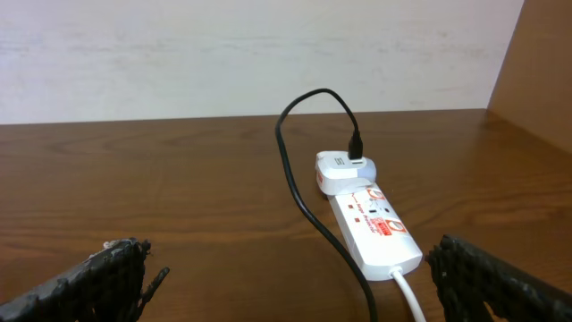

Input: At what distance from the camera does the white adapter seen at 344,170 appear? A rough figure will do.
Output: Close to 345 mm.
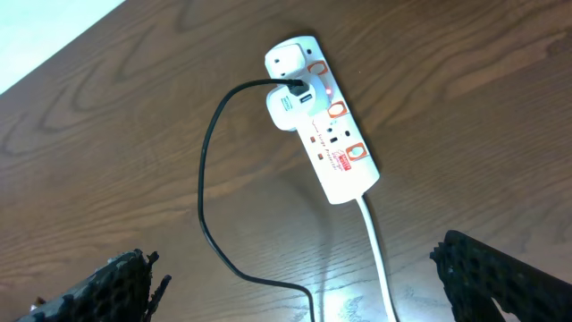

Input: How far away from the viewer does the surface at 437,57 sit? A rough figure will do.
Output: Somewhere near 335 mm.
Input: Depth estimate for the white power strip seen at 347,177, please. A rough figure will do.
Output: 336 mm from the camera.
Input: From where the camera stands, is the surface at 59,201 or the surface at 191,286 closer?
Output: the surface at 191,286
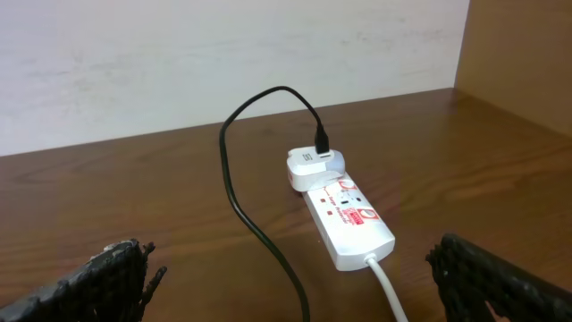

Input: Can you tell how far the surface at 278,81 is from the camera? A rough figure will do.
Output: Roughly 608 mm.
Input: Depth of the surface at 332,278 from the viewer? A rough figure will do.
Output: Depth: 278 mm.
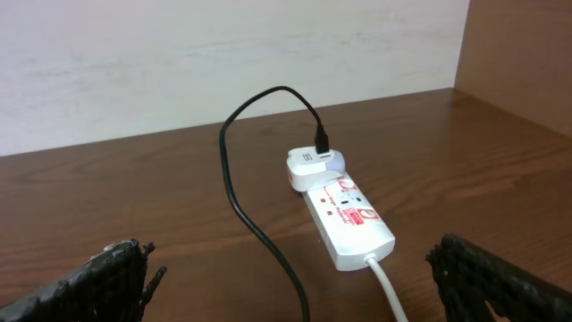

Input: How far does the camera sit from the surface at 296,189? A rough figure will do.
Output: 359 mm from the camera.
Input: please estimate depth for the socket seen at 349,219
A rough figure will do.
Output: Maybe 309 mm.
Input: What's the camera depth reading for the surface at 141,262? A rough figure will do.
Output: I'd estimate 93 mm.
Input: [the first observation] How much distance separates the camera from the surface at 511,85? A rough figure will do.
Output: Around 611 mm.
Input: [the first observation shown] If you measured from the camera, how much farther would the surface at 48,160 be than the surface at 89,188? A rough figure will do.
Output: I'd say 63 mm.
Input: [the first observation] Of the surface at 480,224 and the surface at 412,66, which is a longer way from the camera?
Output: The surface at 412,66 is the more distant one.
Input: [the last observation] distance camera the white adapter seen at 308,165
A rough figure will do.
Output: Somewhere near 348 mm.
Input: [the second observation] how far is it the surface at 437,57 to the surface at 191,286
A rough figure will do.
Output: approx 452 mm
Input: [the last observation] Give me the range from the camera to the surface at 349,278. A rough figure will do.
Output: I'd estimate 276 mm.
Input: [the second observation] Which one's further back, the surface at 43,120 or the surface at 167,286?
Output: It's the surface at 43,120.
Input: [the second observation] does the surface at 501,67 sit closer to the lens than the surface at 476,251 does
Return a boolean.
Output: false
